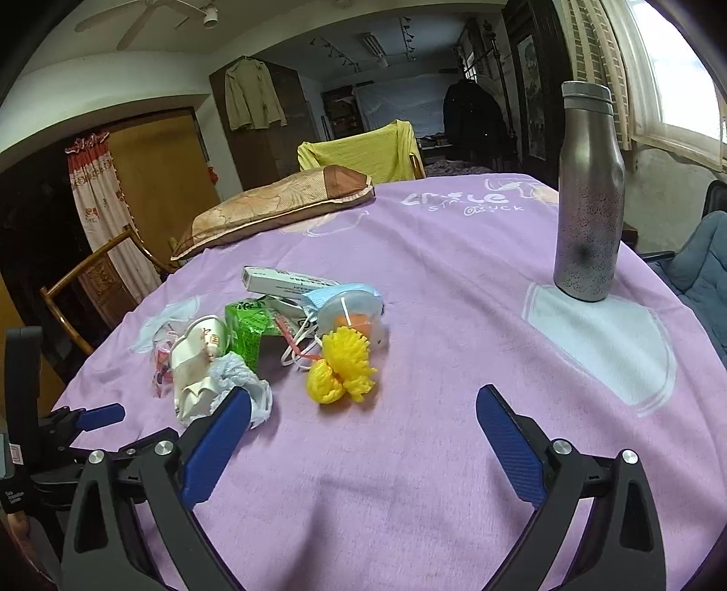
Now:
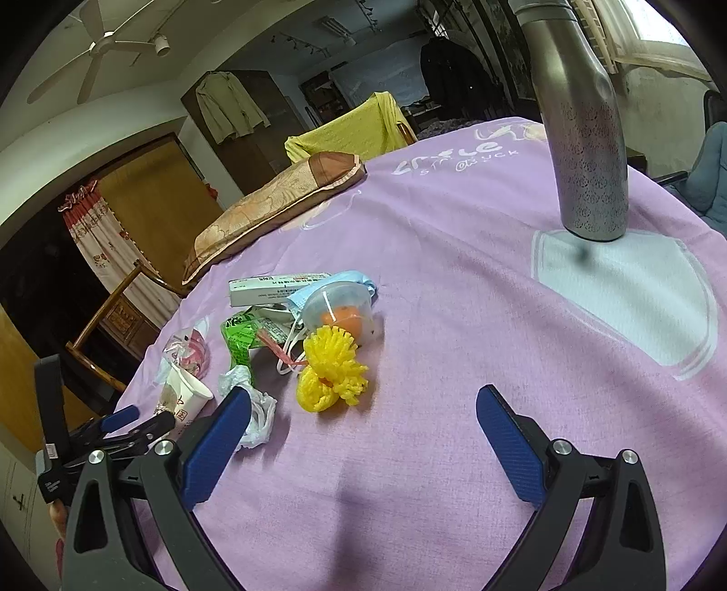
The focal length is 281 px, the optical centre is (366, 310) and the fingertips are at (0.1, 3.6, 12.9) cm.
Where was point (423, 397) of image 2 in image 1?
[423, 402]
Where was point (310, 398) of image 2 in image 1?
[321, 389]
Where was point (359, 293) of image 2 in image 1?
[373, 304]
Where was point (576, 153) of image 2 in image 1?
[581, 225]
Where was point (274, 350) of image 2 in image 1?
[288, 340]
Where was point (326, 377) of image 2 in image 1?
[339, 372]
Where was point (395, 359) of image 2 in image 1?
[399, 367]
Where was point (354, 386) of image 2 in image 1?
[364, 384]
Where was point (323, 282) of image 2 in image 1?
[341, 289]
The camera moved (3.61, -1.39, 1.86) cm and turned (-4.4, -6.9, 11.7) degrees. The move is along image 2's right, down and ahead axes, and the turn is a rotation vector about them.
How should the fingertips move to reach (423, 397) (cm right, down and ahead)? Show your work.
In image 1: (423, 402)
Lens distortion: small
Without the rotation = (423, 402) rotated by (4.4, 6.9, -11.7) degrees = (473, 365)
Shift in x = 473 - 423 = 50 px
Pixels from centre = 473 - 366 = 107 px
Depth = (focal length · move right - pixels from centre · move ahead) / shift = (281 · 3.61 - 107 · 1.86) / 50 = (1014.41 - 199.02) / 50 = 815.39 / 50 = 16.3 cm
Right of the camera ≈ 3.4 cm
Down from the camera ≈ 5.2 cm
Offset = (right, down, depth) - fingertips = (3.4, 5.2, 16.3) - (0.1, 3.6, 12.9) = (3.3, 1.6, 3.4) cm
Would the fingertips close on that exact spot? no
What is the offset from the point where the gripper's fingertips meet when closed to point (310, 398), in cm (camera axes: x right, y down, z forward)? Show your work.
In image 1: (321, 389)
Lens distortion: small
Without the rotation = (321, 389) rotated by (4.4, 6.9, -11.7) degrees = (370, 370)
Shift in x = 370 - 310 = 60 px
Pixels from centre = 370 - 366 = 4 px
Depth = (focal length · move right - pixels from centre · move ahead) / shift = (281 · 3.61 - 4 · 1.86) / 60 = (1014.41 - 7.44) / 60 = 1006.97 / 60 = 16.8 cm
Right of the camera ≈ -3.5 cm
Down from the camera ≈ 5.4 cm
Offset = (right, down, depth) - fingertips = (-3.5, 5.4, 16.8) - (0.1, 3.6, 12.9) = (-3.6, 1.8, 3.9) cm
Would the fingertips close on that exact spot? no
